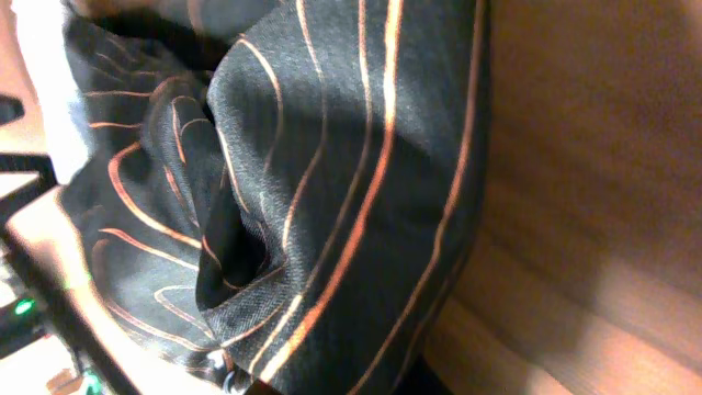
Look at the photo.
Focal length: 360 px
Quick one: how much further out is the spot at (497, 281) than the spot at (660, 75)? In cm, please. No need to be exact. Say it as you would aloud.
Three centimetres.
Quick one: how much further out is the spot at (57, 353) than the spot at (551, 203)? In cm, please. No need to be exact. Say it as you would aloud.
Thirty-seven centimetres.
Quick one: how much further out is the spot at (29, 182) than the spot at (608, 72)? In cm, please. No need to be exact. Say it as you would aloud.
Fourteen centimetres.
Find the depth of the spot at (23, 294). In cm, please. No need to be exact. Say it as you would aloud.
Forty-nine centimetres.
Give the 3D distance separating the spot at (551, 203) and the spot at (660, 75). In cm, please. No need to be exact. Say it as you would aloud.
Three centimetres.
